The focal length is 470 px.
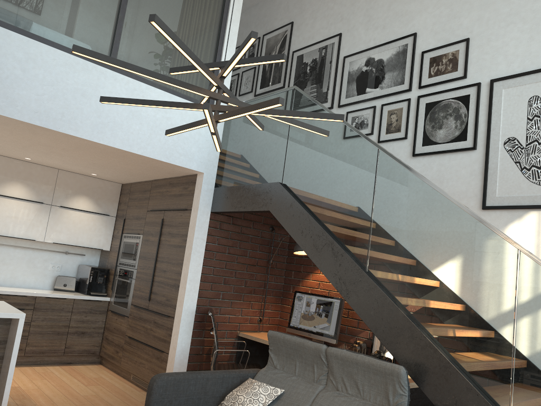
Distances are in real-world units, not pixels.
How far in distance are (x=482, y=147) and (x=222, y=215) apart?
2687mm

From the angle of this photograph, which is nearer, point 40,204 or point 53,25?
point 53,25

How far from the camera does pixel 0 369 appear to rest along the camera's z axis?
154 inches

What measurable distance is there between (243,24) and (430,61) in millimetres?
3817

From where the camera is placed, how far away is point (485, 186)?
407 cm

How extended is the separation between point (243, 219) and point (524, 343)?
10.9ft

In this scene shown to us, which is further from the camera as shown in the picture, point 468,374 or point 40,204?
point 40,204

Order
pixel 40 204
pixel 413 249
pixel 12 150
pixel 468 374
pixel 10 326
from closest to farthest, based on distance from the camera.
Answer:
pixel 468 374 < pixel 413 249 < pixel 10 326 < pixel 12 150 < pixel 40 204

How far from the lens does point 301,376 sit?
3500mm

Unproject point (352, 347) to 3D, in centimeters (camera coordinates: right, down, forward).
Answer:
(80, 141, 459)

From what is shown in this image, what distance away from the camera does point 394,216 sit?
335 centimetres

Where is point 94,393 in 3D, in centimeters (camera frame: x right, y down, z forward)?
(-180, 195, 480)

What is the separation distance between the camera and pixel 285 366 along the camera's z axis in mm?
3655

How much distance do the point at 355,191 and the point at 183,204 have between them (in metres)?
2.24

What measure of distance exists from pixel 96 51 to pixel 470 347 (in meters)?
3.91

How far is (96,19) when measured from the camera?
4339 mm

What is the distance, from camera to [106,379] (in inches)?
212

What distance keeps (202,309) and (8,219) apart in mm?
2686

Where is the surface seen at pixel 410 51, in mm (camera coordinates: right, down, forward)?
(1486, -1603, 4962)

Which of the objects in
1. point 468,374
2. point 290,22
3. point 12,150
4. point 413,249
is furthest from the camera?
point 290,22

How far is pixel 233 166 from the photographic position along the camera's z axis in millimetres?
4981

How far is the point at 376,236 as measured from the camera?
3435mm

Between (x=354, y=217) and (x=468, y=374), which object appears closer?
(x=468, y=374)
